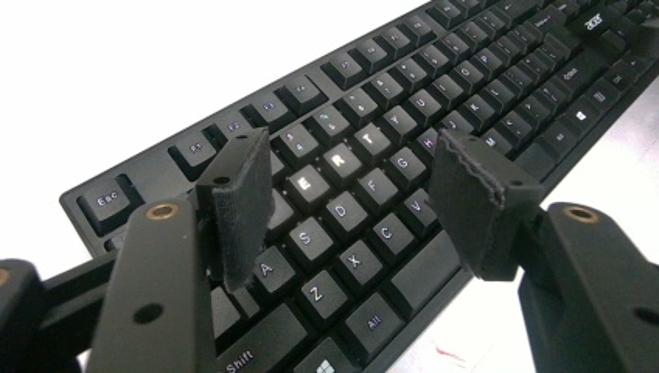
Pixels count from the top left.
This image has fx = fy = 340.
### I'm wondering how far point (221, 22) is from point (50, 73). Give it in inches. Format: JSON
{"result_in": 3.7}

### How much farther away does point (50, 73) sit than point (20, 202)? Give it in inches. Format: JSON
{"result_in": 1.1}

### what is distance of point (459, 308) to the camera
Give it in inches. Format: JSON
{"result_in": 5.9}

### Please tell me the depth of point (373, 289) as seen from the camera. Give it in inches. Format: JSON
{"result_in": 5.2}

### What's the camera depth reading for point (221, 22)? Give it in inches. Format: JSON
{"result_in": 8.0}

### How far away does point (254, 53) sit from the point where this was shot? Give it in inches. Format: JSON
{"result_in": 7.7}

